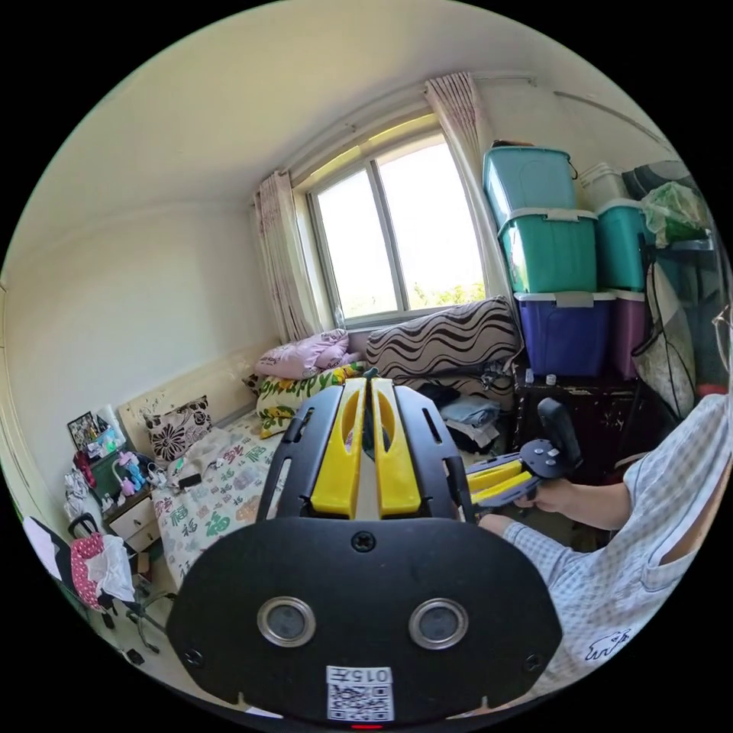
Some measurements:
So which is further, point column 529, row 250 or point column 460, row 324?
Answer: point column 460, row 324
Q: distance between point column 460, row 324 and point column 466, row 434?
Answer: about 63.6 cm
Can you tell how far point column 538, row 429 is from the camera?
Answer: about 80.1 cm
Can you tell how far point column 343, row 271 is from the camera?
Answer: about 199.6 cm
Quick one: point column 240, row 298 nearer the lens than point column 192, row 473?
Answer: no
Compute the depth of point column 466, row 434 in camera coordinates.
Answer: about 98.4 cm
